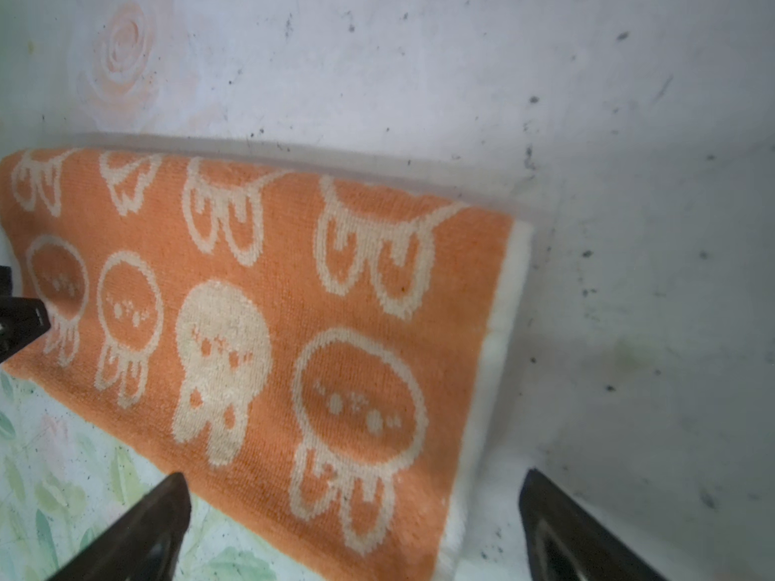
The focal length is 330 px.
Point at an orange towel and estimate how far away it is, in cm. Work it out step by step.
Position in the image: (281, 313)
Endpoints: (206, 499), (271, 167)
Span in the image = √((271 − 206)² + (499 − 167)²) = 338 px
Real span ≈ 12.2 cm
Depth = focal length × real span ÷ span in the image = 330 × 12.2 ÷ 338 = 11.9 cm
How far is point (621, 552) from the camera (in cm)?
6.4
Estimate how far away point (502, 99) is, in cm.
9.9
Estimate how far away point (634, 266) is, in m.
0.090
